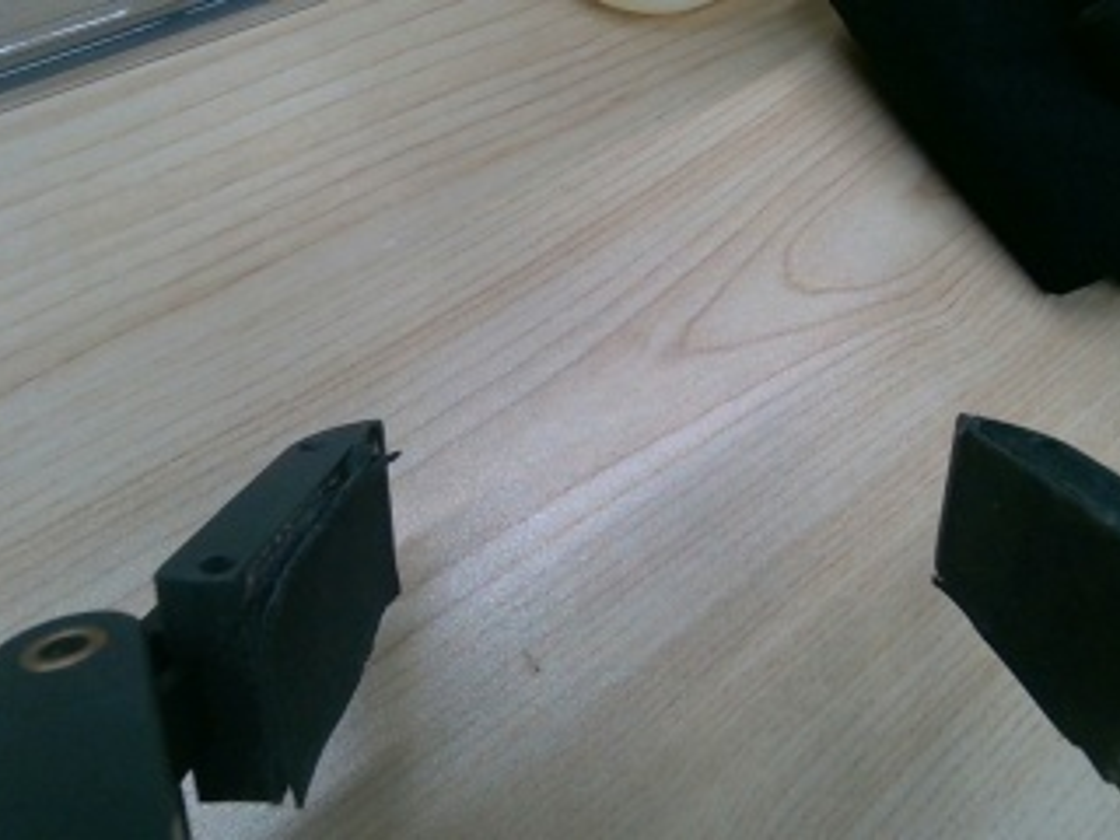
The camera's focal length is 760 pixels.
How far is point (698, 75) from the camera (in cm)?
17.5
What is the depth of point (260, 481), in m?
0.078
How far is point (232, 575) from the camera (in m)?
0.062
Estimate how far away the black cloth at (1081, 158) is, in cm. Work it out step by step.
Physical size ≈ 4.9 cm
Edges: (1081, 50), (1081, 285)
Size in pixels = 285 - 50 = 235 px
Distance from the camera = focal length * physical size / size in pixels = 760 * 4.9 / 235 = 15.8 cm
